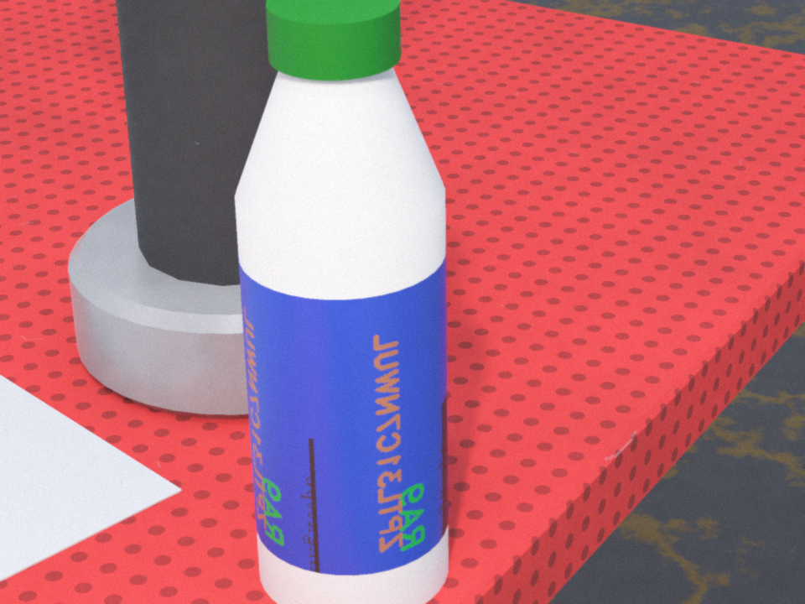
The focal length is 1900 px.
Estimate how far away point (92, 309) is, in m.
0.561
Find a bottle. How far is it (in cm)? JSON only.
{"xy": [345, 316], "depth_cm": 43.2}
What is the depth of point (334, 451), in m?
0.449
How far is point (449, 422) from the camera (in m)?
0.557
